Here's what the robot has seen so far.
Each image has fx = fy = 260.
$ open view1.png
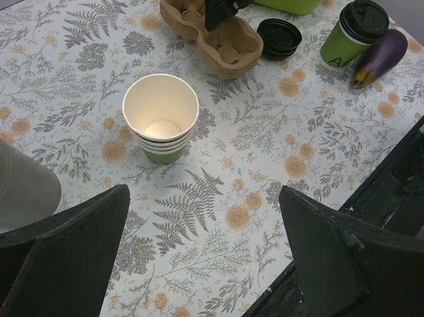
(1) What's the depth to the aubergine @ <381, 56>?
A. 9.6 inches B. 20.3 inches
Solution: B
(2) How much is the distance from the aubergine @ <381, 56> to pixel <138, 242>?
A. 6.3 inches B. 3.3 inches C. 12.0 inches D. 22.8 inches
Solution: D
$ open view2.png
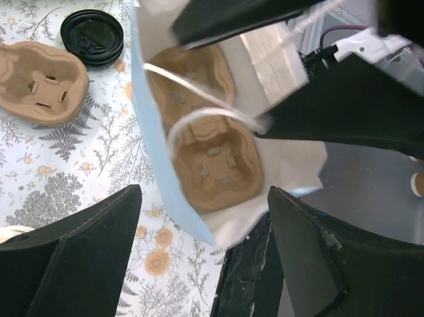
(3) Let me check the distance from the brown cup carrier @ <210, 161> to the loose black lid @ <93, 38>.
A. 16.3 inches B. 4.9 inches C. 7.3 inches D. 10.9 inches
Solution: D
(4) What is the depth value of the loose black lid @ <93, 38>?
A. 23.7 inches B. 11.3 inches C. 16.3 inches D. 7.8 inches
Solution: C
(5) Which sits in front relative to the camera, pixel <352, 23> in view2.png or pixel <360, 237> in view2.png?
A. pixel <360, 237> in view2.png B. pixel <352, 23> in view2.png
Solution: A
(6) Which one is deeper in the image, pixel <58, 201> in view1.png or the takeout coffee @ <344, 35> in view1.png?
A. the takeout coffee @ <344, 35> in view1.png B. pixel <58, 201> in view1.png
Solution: A
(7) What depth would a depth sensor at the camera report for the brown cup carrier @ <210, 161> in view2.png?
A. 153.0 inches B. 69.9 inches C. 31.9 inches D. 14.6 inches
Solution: D
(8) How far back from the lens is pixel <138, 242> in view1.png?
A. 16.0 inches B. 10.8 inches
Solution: A
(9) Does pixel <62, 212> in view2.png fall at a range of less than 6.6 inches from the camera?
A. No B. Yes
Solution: A
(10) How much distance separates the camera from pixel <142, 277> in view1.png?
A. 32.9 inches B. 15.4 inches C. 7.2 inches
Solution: B
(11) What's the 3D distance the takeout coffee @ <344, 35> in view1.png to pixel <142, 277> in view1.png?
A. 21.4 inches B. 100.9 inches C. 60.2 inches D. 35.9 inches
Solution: A
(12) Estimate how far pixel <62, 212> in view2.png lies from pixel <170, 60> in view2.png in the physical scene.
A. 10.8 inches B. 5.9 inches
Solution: A
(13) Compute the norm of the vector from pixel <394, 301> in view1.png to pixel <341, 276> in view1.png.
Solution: 0.8 inches
